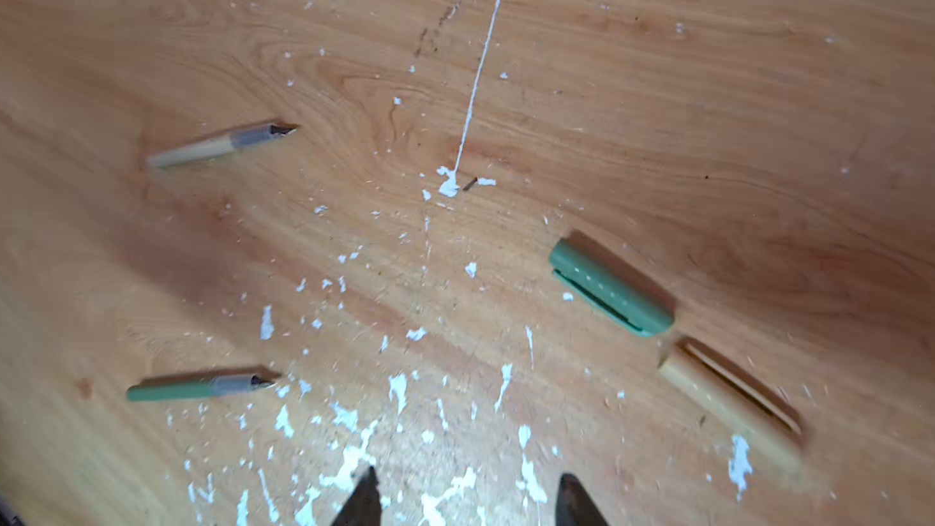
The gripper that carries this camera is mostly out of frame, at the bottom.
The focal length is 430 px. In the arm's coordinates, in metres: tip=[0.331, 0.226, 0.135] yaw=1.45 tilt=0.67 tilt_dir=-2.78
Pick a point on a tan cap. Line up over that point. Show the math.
Tan cap: at (731, 396)
Where the gripper would land: (554, 400)
Offset right in the image ≈ 0.073 m
Offset up in the image ≈ 0.008 m
Image right, in the arm's axes = (cos(yaw), sin(yaw)) = (cos(1.45), sin(1.45)) = (0.121, 0.993)
Image up, in the arm's axes = (-sin(yaw), cos(yaw)) = (-0.993, 0.121)
Move = offset right × image right + offset up × image up = 0.073 × (0.121, 0.993) + 0.008 × (-0.993, 0.121) = (0.001, 0.073) m
Target = tip + move = (0.331, 0.226) + (0.001, 0.073) = (0.332, 0.299) m
Distance to move = √(0.001² + 0.073²) = 0.073 m
Lined up already (within 0.02 m)? 0.073 ≥ 0.02, so no
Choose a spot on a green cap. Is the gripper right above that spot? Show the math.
Green cap: at (609, 287)
Where the gripper would land: (554, 400)
Offset right in the image ≈ 0.027 m
Offset up in the image ≈ 0.050 m
Image right, in the arm's axes = (cos(yaw), sin(yaw)) = (cos(1.45), sin(1.45)) = (0.121, 0.993)
Image up, in the arm's axes = (-sin(yaw), cos(yaw)) = (-0.993, 0.121)
Move = offset right × image right + offset up × image up = 0.027 × (0.121, 0.993) + 0.050 × (-0.993, 0.121) = (-0.046, 0.033) m
Target = tip + move = (0.331, 0.226) + (-0.046, 0.033) = (0.285, 0.259) m
Distance to move = √((-0.046)² + 0.033²) = 0.057 m
Lined up (within 0.02 m)? 0.057 ≥ 0.02, so no
